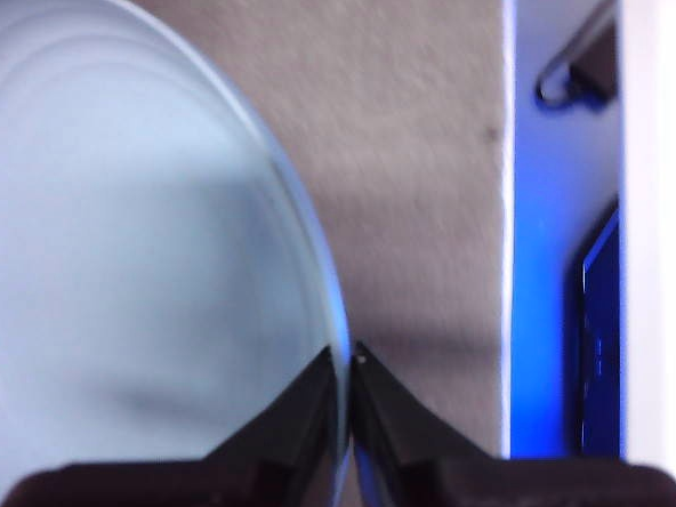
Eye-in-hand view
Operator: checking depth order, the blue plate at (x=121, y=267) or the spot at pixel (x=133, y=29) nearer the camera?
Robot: The spot at pixel (x=133, y=29)
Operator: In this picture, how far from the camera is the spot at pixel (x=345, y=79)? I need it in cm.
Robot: 29.8 centimeters
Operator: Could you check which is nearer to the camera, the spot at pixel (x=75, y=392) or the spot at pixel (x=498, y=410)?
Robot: The spot at pixel (x=75, y=392)
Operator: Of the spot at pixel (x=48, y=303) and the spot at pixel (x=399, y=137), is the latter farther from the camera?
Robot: Yes
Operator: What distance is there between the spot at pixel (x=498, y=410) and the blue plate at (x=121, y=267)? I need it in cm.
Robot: 18.0 centimeters
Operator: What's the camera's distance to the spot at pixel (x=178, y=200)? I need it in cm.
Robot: 15.5 centimeters
